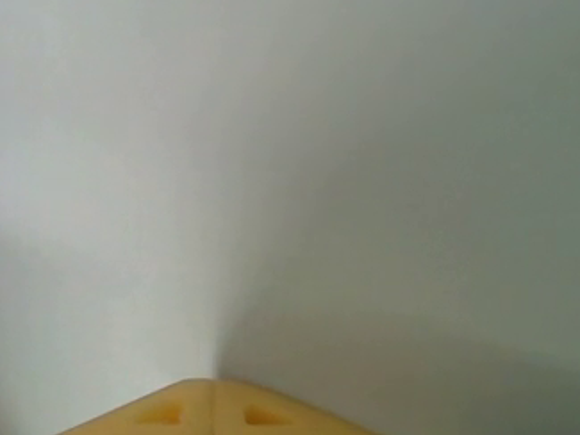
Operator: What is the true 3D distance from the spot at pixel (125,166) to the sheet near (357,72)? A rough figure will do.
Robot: 4 cm
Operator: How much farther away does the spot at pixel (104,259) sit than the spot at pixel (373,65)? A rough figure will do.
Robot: 4 cm
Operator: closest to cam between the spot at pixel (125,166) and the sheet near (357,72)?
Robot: the sheet near (357,72)
